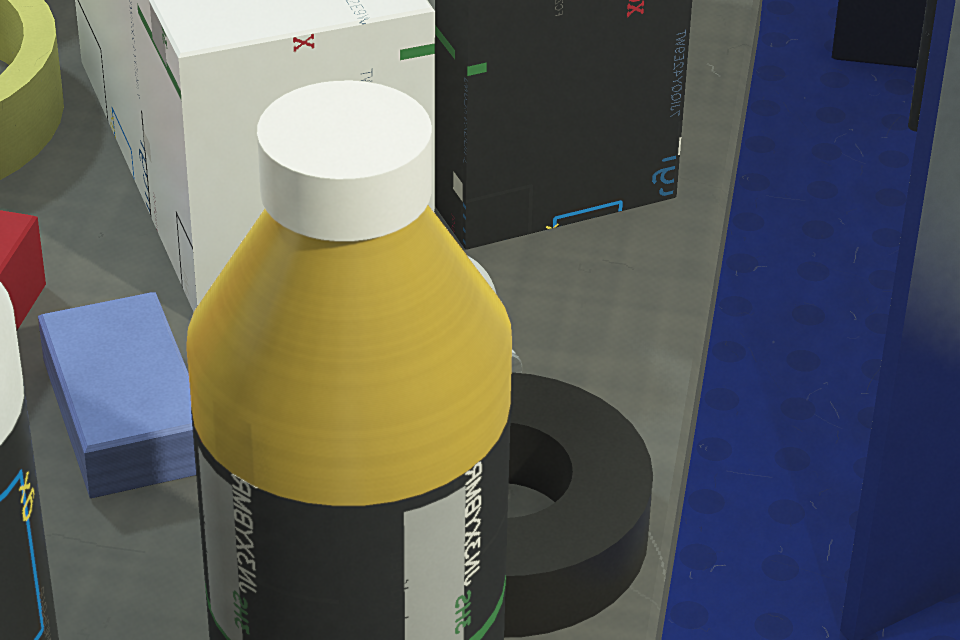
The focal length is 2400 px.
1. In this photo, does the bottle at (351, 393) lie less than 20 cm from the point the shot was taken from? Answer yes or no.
No.
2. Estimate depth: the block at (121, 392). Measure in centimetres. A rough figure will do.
About 56 cm.
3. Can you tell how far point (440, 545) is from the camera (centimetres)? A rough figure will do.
About 44 cm.
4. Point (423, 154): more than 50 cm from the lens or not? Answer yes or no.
No.
